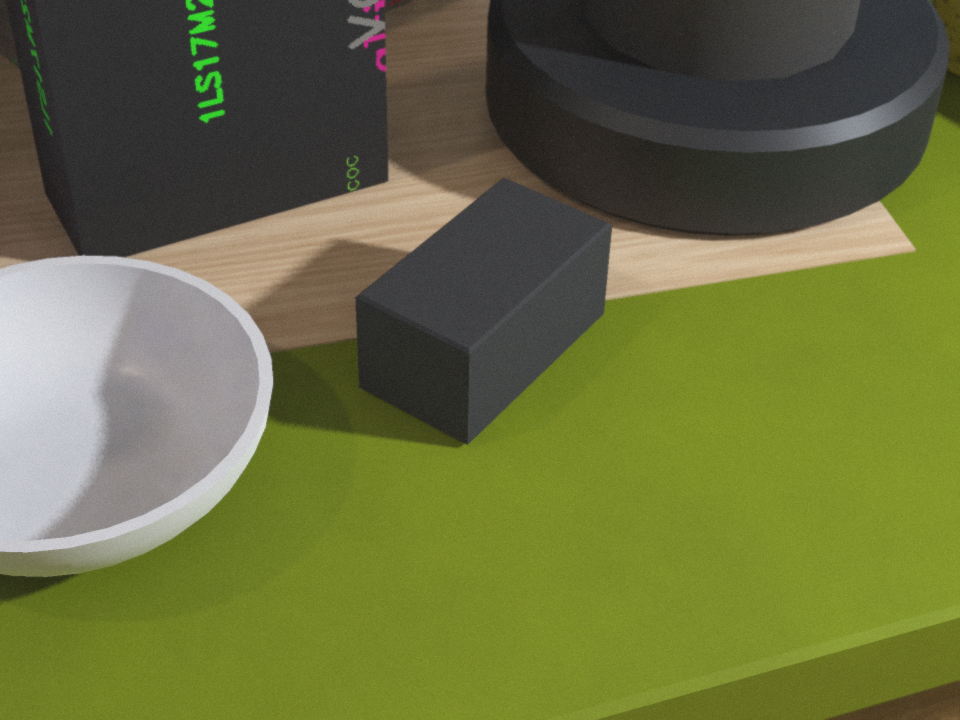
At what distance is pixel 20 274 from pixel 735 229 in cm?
19.0

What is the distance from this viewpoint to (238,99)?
41.6 cm

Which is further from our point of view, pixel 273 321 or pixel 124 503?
pixel 273 321

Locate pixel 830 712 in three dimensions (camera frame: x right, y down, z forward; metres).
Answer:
(0.079, 0.079, 0.357)

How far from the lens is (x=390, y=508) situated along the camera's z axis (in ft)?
1.201

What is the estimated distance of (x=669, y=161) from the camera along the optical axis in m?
0.425

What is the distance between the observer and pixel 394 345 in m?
0.375

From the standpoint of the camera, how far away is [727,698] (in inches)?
13.32

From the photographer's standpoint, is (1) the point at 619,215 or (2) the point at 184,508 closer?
(2) the point at 184,508

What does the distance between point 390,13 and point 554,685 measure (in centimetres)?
27.5

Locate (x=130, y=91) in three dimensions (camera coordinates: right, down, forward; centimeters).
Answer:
(-8.8, -6.8, 39.9)

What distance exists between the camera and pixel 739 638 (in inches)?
13.40

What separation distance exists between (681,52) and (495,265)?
96 mm

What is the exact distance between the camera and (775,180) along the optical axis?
1.400 ft

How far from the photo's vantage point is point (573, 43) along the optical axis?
1.480ft

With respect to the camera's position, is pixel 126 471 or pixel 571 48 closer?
pixel 126 471

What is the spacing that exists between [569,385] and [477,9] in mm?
185
